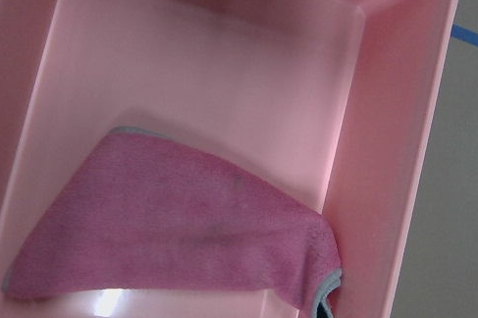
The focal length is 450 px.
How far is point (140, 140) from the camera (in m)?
0.308
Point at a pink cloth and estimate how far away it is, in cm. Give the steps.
Position in the image: (154, 214)
Edges: (47, 212), (334, 243)
Apparent span = √((334 - 47)² + (243 - 212)²) = 289 px
Physical span ≈ 19.2 cm
Distance from the camera = focal length · physical span / apparent span = 450 · 19.2 / 289 = 29.9 cm
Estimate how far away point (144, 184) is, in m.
0.306
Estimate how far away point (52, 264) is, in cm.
29.3
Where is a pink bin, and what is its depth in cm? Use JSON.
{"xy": [266, 30], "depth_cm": 33.9}
